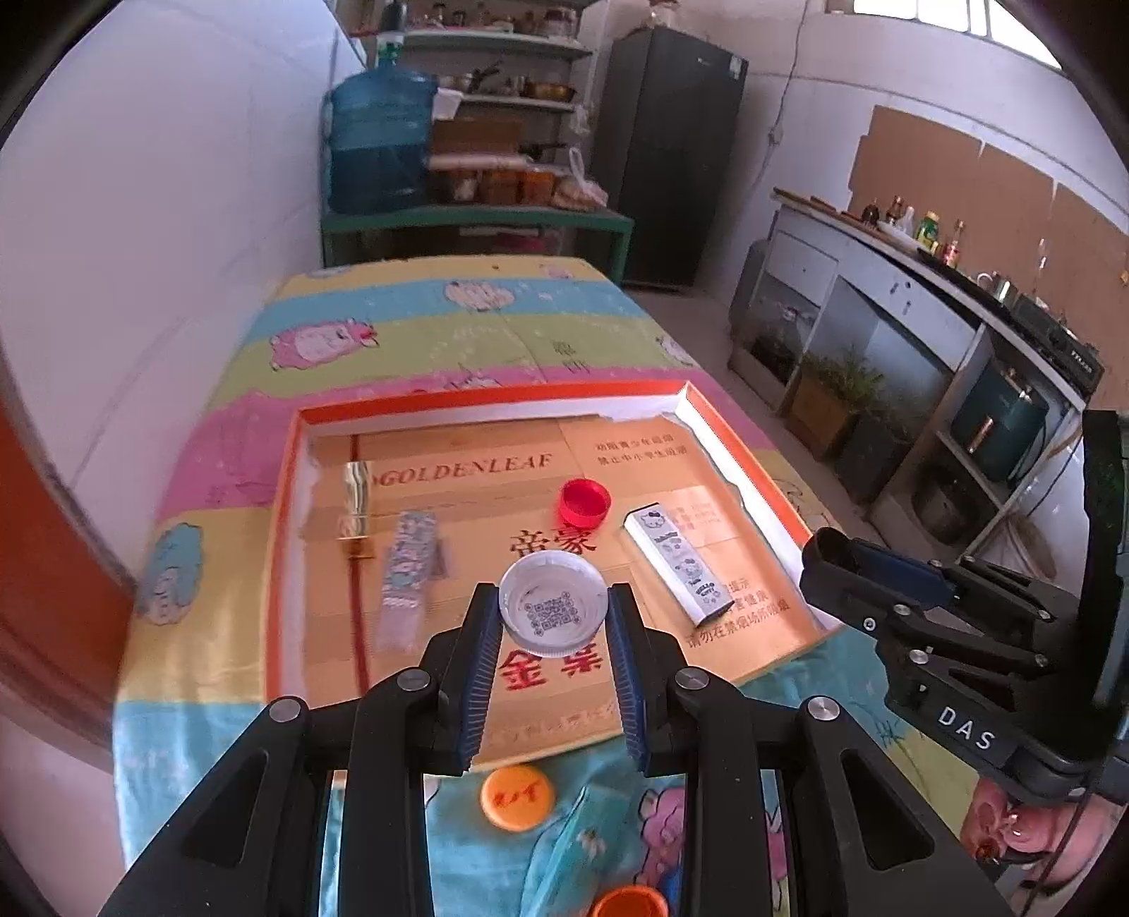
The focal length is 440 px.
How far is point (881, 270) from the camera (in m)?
0.857
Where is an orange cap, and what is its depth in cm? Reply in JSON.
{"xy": [516, 797], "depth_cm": 14.0}
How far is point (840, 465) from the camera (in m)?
1.181
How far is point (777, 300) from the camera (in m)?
1.355
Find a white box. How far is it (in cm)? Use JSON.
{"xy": [679, 564], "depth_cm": 23.2}
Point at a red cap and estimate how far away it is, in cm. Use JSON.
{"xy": [585, 503], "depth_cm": 26.4}
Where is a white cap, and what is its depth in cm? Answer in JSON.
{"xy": [552, 608], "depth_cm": 11.9}
